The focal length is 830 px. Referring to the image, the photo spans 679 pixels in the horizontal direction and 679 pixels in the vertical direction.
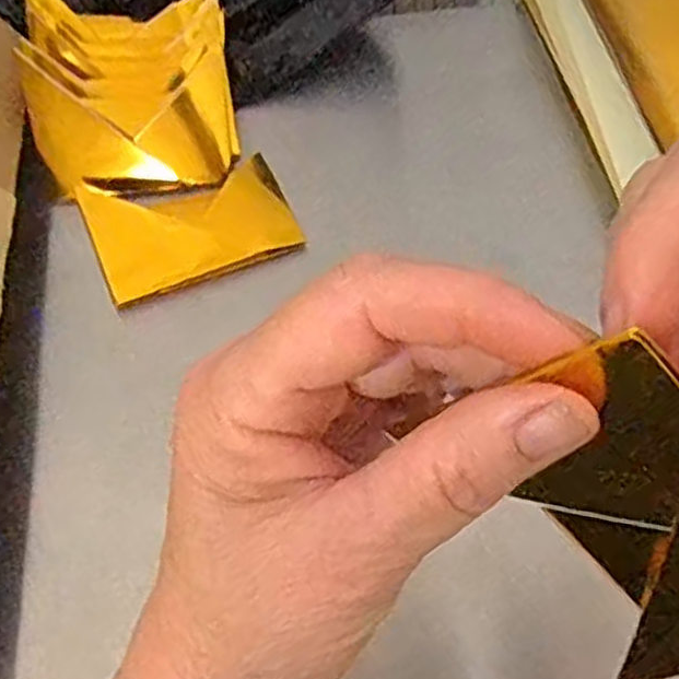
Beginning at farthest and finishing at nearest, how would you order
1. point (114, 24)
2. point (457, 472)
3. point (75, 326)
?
point (114, 24) > point (75, 326) > point (457, 472)

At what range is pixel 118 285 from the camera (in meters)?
0.41

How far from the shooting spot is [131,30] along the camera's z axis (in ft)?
1.58

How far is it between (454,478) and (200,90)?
353mm

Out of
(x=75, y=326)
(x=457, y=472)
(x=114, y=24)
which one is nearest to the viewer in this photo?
(x=457, y=472)

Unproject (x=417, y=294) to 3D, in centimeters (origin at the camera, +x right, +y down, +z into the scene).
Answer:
(1.5, -0.9, 16.1)

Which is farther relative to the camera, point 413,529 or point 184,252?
point 184,252

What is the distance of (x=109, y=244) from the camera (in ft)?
1.38

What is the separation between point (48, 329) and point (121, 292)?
4.4 cm

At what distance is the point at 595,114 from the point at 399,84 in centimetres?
13.3

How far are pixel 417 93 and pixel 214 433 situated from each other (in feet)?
1.31

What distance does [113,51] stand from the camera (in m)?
0.48

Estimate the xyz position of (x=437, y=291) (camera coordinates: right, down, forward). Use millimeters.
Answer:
(19, -9, 160)

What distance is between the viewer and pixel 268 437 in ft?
0.57

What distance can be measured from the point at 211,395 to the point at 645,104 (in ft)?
1.07

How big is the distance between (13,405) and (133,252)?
9.4 centimetres

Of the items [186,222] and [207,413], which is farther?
[186,222]

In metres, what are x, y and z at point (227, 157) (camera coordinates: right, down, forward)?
(-0.061, -0.099, 0.462)

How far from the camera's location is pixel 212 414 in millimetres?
174

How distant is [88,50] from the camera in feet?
1.56

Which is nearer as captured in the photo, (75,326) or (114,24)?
(75,326)

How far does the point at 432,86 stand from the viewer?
52.3 centimetres

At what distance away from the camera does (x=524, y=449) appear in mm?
157
